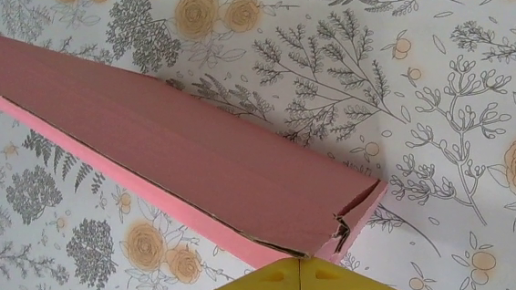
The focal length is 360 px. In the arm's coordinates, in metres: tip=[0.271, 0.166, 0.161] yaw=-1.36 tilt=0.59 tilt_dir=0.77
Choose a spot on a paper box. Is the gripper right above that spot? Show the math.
Paper box: pixel (270, 199)
Going straight down, the gripper lands at: (373, 204)
Gap right in the picture: about -0.017 m
Gap up in the picture: about 0.018 m
Picture right, in the arm's axes = (cos(yaw), sin(yaw)) = (cos(-1.36), sin(-1.36)) = (0.209, -0.978)
Picture up, in the arm's axes = (-sin(yaw), cos(yaw)) = (0.978, 0.209)
Move = gap right * picture right + gap up * picture up = -0.017 * (0.209, -0.978) + 0.018 * (0.978, 0.209) = (0.014, 0.020) m
Goal = tip + move = (0.271, 0.166) + (0.014, 0.020) = (0.285, 0.186) m
Length of the move = sqrt(0.014^2 + 0.020^2) = 0.024 m
Lined up (within 0.02 m)? 0.024 >= 0.02, so no
